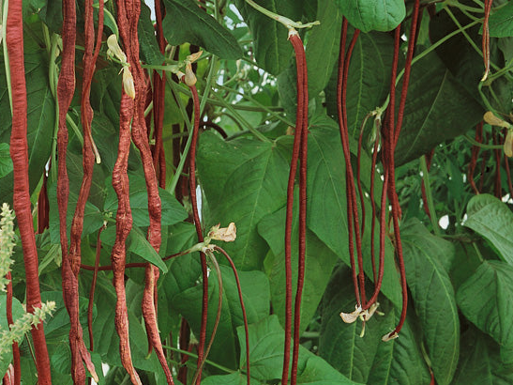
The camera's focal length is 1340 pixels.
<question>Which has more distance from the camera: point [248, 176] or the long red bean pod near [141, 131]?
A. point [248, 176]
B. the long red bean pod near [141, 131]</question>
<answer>A.</answer>
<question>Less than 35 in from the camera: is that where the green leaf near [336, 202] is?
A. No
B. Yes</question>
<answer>A.</answer>
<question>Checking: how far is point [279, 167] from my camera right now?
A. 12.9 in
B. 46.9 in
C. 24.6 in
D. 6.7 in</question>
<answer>B.</answer>
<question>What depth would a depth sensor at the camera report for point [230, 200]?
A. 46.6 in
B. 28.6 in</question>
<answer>A.</answer>
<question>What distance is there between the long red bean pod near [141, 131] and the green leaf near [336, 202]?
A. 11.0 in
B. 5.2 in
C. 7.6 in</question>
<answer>A.</answer>
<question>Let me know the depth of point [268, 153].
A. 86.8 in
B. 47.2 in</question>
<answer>B.</answer>
